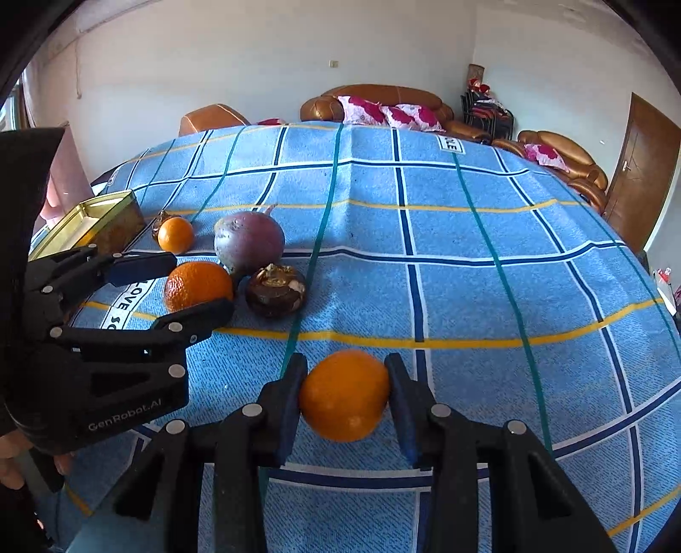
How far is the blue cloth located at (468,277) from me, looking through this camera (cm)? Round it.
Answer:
19 centimeters.
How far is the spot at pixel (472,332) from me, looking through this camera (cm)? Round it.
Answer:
15 centimeters.
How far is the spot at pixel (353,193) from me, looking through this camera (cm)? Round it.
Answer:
27 centimeters.
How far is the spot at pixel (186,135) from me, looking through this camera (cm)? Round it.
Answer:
111 centimeters.
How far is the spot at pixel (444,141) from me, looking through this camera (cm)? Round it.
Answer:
30 centimeters.
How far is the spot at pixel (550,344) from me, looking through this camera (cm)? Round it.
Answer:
14 centimeters.
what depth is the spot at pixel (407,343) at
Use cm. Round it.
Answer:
15 centimeters.
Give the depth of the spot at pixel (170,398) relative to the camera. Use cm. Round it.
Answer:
8 centimeters.
